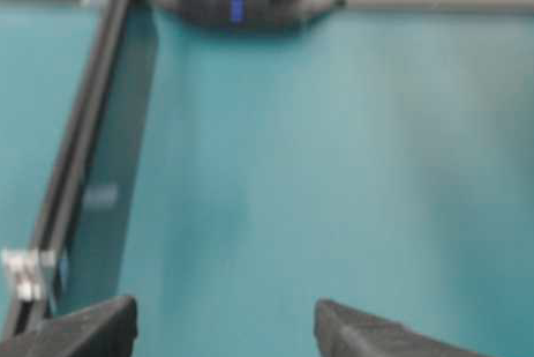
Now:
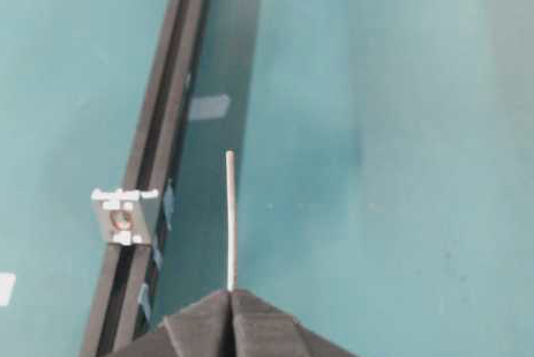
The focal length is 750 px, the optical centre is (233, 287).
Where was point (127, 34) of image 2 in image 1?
[37, 138]
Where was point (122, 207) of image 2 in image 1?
[24, 262]
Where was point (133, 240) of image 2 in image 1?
[33, 294]
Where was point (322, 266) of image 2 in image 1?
[185, 320]
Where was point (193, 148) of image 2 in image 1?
[87, 229]
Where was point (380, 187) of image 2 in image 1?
[233, 262]
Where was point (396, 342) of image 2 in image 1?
out of view
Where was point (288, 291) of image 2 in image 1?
[157, 339]
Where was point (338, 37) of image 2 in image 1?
[208, 148]
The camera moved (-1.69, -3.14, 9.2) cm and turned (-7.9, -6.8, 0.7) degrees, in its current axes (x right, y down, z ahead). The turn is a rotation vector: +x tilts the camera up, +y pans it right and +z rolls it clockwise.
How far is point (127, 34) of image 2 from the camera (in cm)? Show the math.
Same point in image 1: (37, 138)
Lens distortion: small
With the camera's turn undone = (37, 138) rotated by (7.9, 6.8, -0.7) degrees = (122, 34)
Parallax in x = 122 - 127 = -5 px, too small to triangulate
Estimated depth ≈ 45.5 cm
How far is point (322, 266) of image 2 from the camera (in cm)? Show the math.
Same point in image 1: (185, 320)
Lens distortion: small
With the camera's turn undone = (185, 320) rotated by (7.9, 6.8, -0.7) degrees = (274, 216)
Parallax in y = 216 - 266 = -50 px
Pixels from centre = 216 - 287 = -71 px
Depth = (focal length · move down - pixels from centre · move ahead) / parallax = (750 · (-3.14) - (-71) · 9.2) / (-50) = (-2355 - (-653.2)) / (-50) = -1701.8 / (-50) = 34.0 cm
